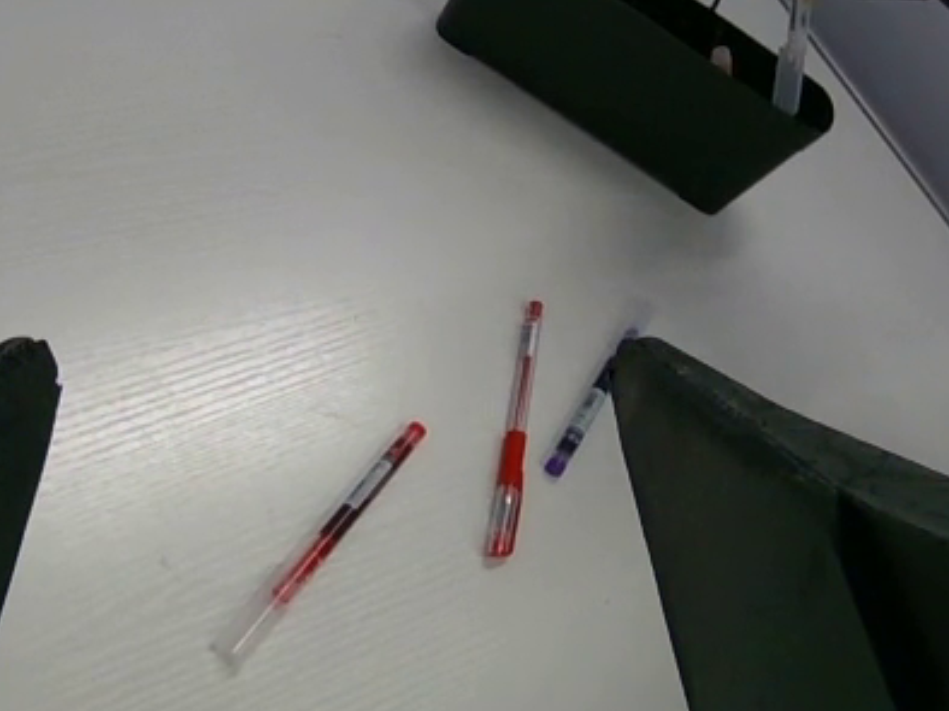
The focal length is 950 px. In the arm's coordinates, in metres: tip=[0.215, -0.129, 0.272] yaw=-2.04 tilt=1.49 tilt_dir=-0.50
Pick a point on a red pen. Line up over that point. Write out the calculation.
Red pen: pixel (261, 613)
Spot straight below the gripper: (98, 666)
Gap right in the picture ~ 0.062 m
Gap up in the picture ~ 0.025 m
Picture right, in the arm's axes = (cos(yaw), sin(yaw)) = (cos(-2.04), sin(-2.04)) = (-0.452, -0.892)
Picture up, in the arm's axes = (-sin(yaw), cos(yaw)) = (0.892, -0.452)
Move = gap right * picture right + gap up * picture up = 0.062 * (-0.452, -0.892) + 0.025 * (0.892, -0.452) = (-0.006, -0.067) m
Target = tip + move = (0.215, -0.129) + (-0.006, -0.067) = (0.209, -0.196) m
Distance to move = sqrt((-0.006)**2 + (-0.067)**2) = 0.067 m
Lined up before moving (within 0.02 m)? 0.067 >= 0.02, so no
